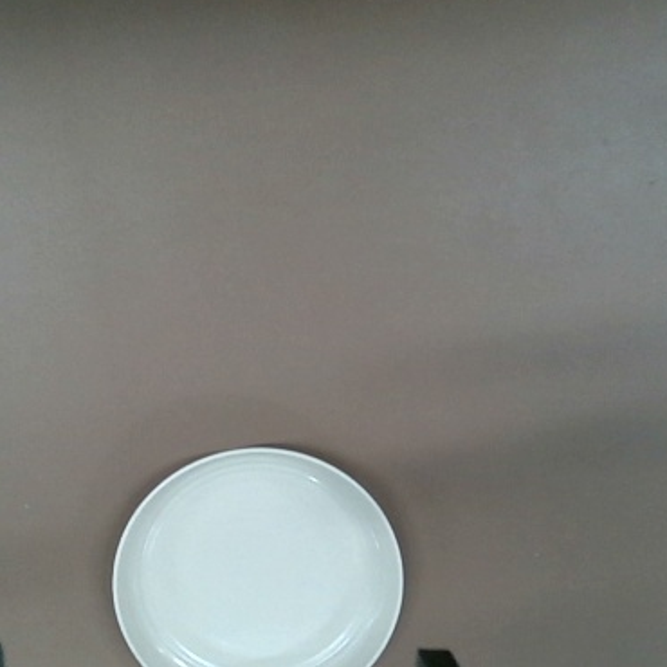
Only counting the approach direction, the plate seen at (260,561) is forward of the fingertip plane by 32.5cm.
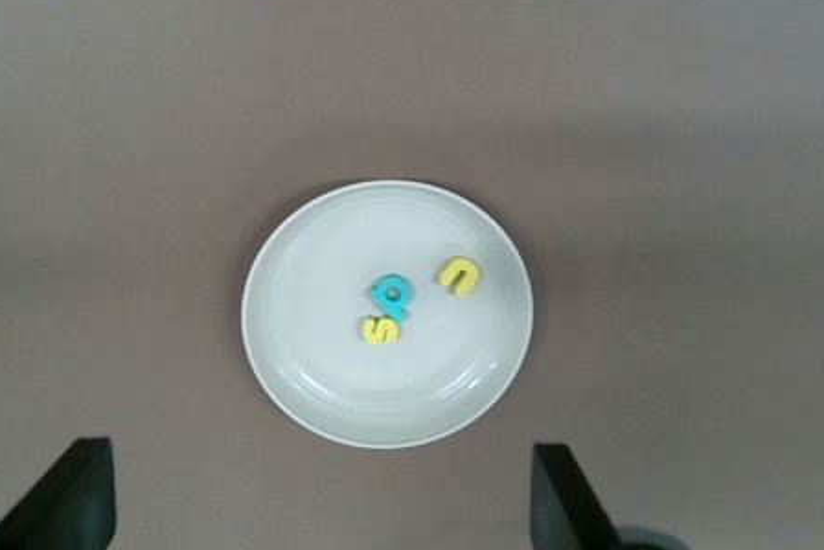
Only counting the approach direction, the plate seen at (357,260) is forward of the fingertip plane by 33.3cm.
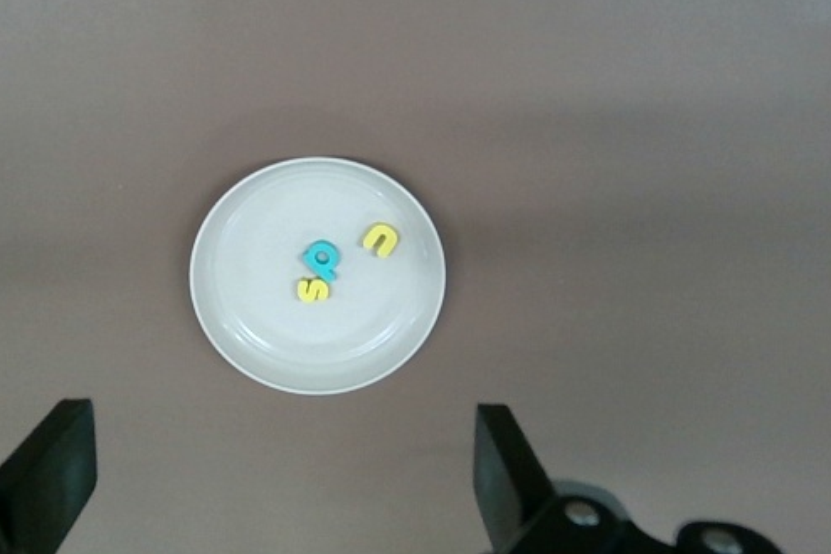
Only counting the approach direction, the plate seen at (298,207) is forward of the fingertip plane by 35.2cm.
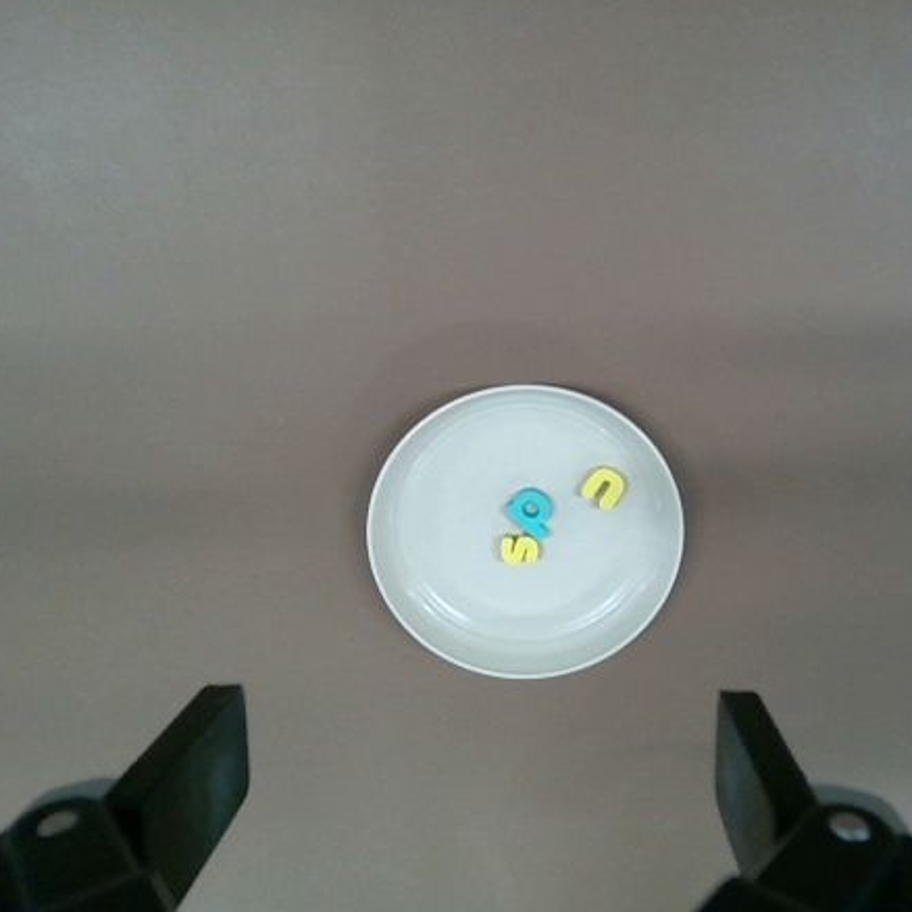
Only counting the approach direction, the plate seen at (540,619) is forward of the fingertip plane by 36.7cm.
